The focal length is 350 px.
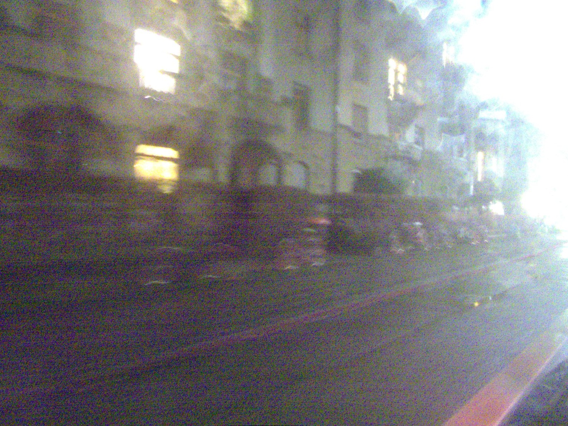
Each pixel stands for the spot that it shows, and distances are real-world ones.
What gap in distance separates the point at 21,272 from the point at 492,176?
3969 centimetres

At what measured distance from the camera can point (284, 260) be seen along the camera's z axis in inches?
328

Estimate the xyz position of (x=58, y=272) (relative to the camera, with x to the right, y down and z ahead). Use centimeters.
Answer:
(-349, 89, 528)

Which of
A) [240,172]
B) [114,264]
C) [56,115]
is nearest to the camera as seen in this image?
[114,264]

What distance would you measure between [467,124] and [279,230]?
24.4 m

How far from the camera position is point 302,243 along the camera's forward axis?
354 inches

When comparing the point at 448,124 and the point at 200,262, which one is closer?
the point at 200,262

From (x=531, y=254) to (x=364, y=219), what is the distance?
670 centimetres

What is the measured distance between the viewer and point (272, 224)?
9365mm

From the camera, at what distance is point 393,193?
12.2 meters

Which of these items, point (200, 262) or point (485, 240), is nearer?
point (200, 262)

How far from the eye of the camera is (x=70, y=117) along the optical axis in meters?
9.95

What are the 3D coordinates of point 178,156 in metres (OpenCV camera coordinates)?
(-3.80, -1.97, 12.46)

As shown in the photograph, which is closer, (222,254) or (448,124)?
(222,254)

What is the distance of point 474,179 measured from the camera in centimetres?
3199

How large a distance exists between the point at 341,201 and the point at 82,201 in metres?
8.49

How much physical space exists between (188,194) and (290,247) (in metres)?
2.76

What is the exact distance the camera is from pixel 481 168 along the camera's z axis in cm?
3437

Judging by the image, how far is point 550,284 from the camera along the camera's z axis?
786cm

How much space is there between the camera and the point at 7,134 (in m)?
7.79

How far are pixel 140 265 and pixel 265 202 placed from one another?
10.2 feet

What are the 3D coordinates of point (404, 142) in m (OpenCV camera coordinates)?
(7.19, -4.07, 21.44)

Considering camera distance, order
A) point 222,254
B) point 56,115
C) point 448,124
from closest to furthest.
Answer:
point 222,254, point 56,115, point 448,124
